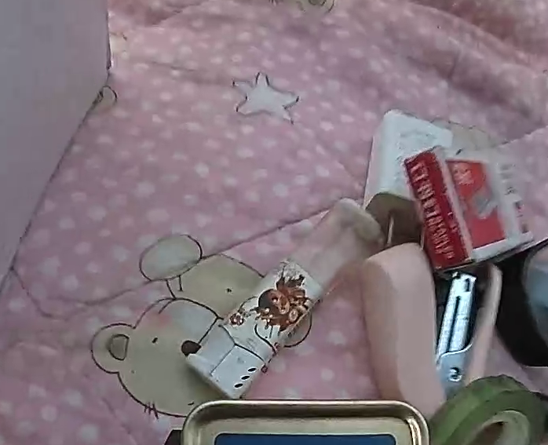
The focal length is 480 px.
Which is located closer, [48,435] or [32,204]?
[48,435]

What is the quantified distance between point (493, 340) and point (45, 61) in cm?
18.2

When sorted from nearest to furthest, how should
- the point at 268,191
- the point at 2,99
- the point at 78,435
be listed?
the point at 2,99 < the point at 78,435 < the point at 268,191

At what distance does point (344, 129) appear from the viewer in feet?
0.657

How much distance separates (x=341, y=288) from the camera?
6.54 inches

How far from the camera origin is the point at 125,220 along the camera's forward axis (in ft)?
0.537

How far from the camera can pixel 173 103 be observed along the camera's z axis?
0.191 meters

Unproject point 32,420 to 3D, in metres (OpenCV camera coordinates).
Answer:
(-0.076, 0.058, 0.127)

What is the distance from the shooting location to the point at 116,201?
167 mm

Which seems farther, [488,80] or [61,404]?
[488,80]

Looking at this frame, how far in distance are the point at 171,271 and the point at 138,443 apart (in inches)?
2.26

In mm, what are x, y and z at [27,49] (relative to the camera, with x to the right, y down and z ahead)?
(-64, -48, 110)

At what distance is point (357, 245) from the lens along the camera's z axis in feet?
0.562

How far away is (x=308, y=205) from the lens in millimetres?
179

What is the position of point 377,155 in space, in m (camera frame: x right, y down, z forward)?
(0.040, -0.027, 0.184)

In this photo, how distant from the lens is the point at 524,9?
0.814 feet

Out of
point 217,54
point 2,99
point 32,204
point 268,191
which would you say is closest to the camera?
point 2,99

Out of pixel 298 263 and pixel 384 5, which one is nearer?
pixel 298 263

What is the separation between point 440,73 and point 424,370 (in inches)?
5.94

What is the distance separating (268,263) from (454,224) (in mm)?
64

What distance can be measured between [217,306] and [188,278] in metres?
0.014

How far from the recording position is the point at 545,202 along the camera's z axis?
0.206 meters

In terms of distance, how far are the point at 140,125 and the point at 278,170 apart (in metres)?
0.057
